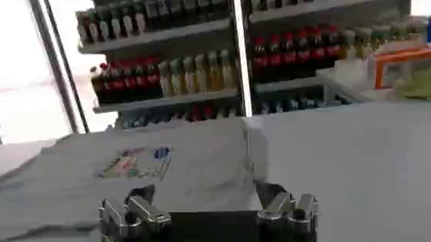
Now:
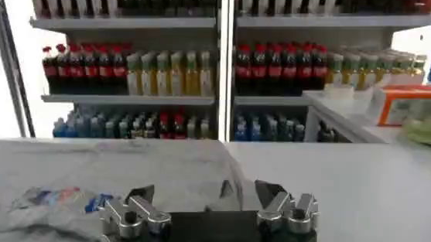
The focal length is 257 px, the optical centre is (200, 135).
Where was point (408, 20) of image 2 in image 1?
out of view
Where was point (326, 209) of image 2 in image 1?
[304, 147]
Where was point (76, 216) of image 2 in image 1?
[140, 168]
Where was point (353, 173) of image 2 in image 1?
[334, 125]
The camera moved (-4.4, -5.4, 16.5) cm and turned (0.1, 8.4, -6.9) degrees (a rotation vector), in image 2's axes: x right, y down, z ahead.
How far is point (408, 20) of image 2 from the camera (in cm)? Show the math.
Match in image 1: out of view, so can't triangulate
Depth by eye ≈ 109.7 cm
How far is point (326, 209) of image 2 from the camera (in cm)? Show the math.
Match in image 1: (304, 147)
Lens distortion: small
With the camera's turn undone = (304, 147) rotated by (-0.1, -8.4, 6.9) degrees = (260, 157)
Disparity in x = 260 - 326 = -66 px
Pixels from centre = 260 - 200 = 60 px
Depth = (focal length * move right - pixels from centre * move ahead) / disparity = (257 * (-4.4) - 60 * 16.5) / (-66) = (-1130.8 - 990) / (-66) = -2120.8 / (-66) = 32.1 cm
